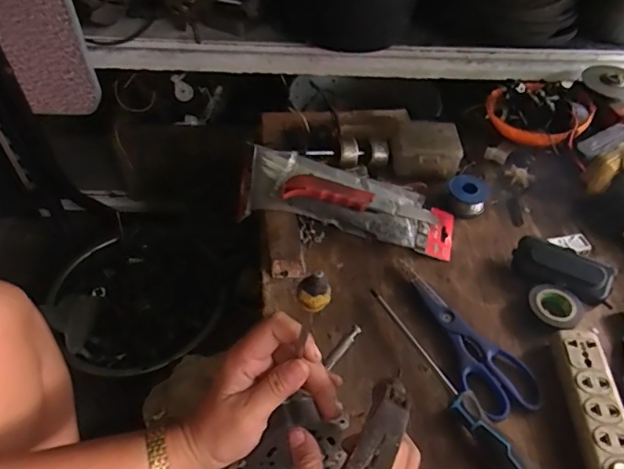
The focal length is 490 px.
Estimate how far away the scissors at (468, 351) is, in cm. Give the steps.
Edge pixels: (398, 261), (531, 411)
Actual size across the line of sight ≈ 22.0 cm
Size in the image = √((531 - 398)² + (411 - 261)²) = 200 px
Depth = focal length · actual size / size in the image = 490 · 22.0 / 200 = 53.9 cm
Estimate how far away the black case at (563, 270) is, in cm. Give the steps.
Edge pixels: (513, 249), (611, 291)
Actual size across the line of sight ≈ 12.6 cm
Size in the image = √((611 - 513)² + (291 - 249)²) = 107 px
Depth = focal length · actual size / size in the image = 490 · 12.6 / 107 = 57.7 cm
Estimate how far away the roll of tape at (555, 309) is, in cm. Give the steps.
Edge pixels: (529, 306), (583, 306)
Actual size across the line of sight ≈ 6.0 cm
Size in the image = 583 - 529 = 54 px
Depth = focal length · actual size / size in the image = 490 · 6.0 / 54 = 54.4 cm
